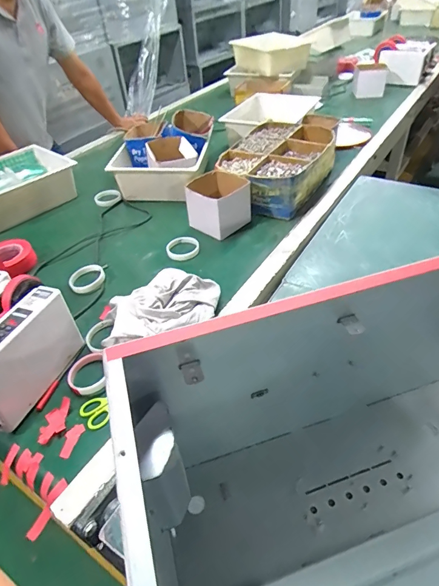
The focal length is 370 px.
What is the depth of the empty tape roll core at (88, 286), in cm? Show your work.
Edges: (68, 280), (105, 280)
Real size ≈ 9.0 cm
Size in pixels = 105 - 68 = 37 px
Depth = focal length * real size / size in pixels = 370 * 9.0 / 37 = 90.0 cm
